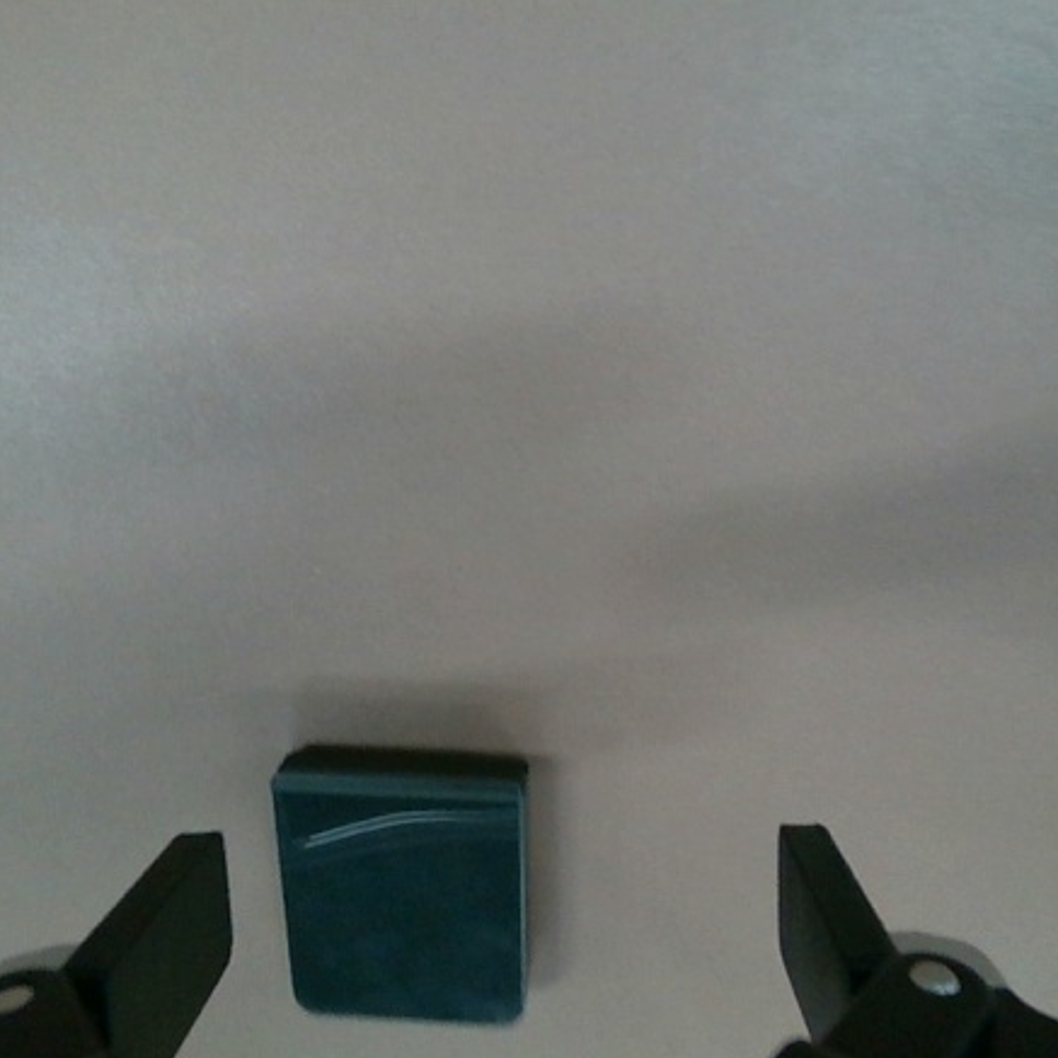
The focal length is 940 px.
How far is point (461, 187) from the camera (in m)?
0.23
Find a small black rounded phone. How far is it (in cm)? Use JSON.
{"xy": [405, 918], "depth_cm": 26.4}
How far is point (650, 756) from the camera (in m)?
0.26
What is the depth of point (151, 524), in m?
0.26
